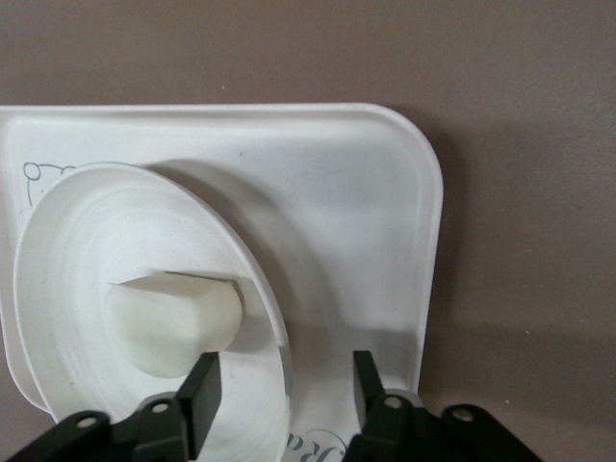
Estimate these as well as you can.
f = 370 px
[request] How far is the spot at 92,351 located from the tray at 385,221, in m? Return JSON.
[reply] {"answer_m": 0.210}
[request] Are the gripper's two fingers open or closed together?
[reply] Open, with a gap between them
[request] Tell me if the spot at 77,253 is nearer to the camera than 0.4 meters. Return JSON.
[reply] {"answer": true}
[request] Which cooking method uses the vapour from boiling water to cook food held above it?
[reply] Steaming
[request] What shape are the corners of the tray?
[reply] The tray's corners are rounded.
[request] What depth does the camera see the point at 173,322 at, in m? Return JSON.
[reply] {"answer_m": 0.162}
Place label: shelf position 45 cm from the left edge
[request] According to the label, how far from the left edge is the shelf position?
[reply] The label gives 45 cm from the left edge.
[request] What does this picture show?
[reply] A pale, smooth object sits in a round white dish on a white tray on a brown surface, with two black gripper fingers at the bottom edge.
